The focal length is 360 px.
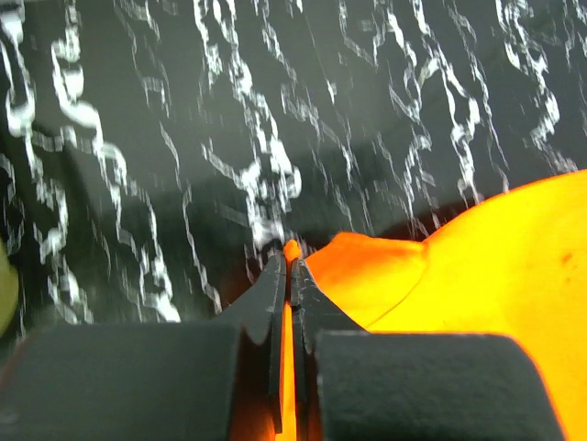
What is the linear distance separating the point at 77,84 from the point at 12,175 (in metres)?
0.09

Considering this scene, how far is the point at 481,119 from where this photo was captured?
0.38m

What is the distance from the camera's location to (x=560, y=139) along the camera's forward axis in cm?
40.1

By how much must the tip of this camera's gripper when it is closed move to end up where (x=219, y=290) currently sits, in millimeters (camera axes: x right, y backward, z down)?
(-61, -150, 37)

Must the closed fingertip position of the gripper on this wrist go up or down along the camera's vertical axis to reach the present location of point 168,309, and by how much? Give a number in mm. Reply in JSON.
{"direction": "down", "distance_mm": 50}

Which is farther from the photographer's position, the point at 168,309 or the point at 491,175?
the point at 491,175

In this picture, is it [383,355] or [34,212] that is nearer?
[383,355]

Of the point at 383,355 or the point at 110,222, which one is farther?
the point at 110,222

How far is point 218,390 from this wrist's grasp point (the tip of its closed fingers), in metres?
0.11

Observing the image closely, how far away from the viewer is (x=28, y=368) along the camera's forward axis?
3.1 cm

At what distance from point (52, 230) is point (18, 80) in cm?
12.3

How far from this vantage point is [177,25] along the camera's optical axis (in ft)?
1.03

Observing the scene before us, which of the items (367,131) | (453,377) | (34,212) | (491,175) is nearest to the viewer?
(453,377)

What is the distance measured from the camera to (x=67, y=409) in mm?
29

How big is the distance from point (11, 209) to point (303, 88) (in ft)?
0.86

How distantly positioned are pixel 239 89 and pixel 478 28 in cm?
27.9

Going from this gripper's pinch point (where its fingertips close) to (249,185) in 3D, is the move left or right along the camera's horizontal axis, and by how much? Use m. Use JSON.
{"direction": "left", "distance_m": 0.038}

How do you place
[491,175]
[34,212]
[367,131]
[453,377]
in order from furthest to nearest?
1. [491,175]
2. [367,131]
3. [34,212]
4. [453,377]

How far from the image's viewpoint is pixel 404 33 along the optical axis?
369 mm

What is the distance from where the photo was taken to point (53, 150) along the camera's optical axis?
281 mm

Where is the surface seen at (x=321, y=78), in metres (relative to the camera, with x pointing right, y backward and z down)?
(0.025, -0.341, -0.139)

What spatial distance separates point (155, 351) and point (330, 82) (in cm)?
34.8

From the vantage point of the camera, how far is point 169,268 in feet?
0.96

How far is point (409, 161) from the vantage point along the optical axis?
353 mm

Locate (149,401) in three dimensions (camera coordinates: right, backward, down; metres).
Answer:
(-0.012, -0.029, 0.015)

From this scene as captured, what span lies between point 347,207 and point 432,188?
9.4cm

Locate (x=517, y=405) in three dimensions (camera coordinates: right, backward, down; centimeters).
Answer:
(1.8, -2.9, 1.5)
